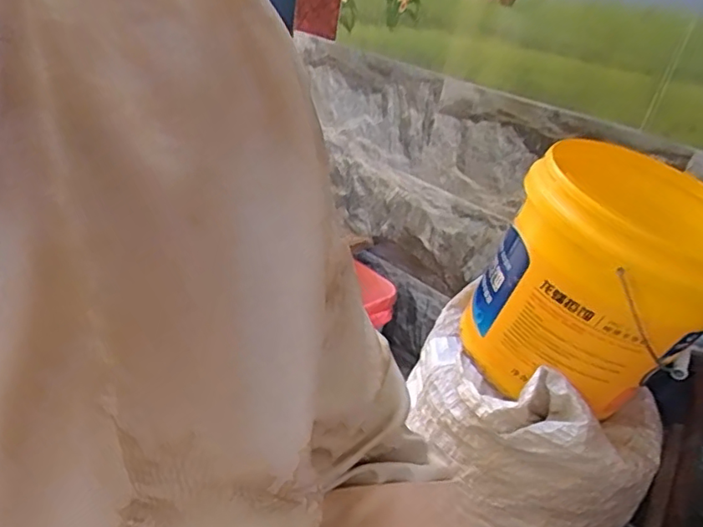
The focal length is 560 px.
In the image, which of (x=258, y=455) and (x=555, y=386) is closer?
(x=258, y=455)

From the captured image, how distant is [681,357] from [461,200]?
48.8 centimetres

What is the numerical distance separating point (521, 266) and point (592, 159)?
0.227 m

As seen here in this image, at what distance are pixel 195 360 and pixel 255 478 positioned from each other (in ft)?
0.139

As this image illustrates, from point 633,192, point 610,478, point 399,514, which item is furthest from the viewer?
point 633,192

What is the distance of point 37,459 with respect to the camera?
0.330 ft

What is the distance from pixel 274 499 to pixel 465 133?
3.058 ft

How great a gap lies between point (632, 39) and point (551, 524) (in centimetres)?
62.3

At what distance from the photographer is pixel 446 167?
3.559ft

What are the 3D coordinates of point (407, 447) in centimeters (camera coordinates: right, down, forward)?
(2.8, 9.4, 28.6)

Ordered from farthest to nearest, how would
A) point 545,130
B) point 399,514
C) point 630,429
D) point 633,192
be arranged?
1. point 545,130
2. point 633,192
3. point 630,429
4. point 399,514

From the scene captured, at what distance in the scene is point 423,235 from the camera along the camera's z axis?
116.2 cm

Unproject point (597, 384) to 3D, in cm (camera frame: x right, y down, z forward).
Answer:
(28.0, 14.1, 67.5)

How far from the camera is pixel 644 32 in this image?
0.761 meters

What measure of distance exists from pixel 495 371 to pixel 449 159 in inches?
18.78

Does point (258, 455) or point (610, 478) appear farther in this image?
point (610, 478)

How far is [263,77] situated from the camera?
0.568ft

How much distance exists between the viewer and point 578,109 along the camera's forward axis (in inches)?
36.54

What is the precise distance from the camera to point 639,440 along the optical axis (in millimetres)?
702

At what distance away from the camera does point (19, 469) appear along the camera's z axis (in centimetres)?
9.9

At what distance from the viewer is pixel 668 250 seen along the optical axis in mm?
542

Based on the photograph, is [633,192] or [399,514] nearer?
[399,514]

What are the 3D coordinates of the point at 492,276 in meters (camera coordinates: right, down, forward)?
(0.176, 0.017, 0.733)
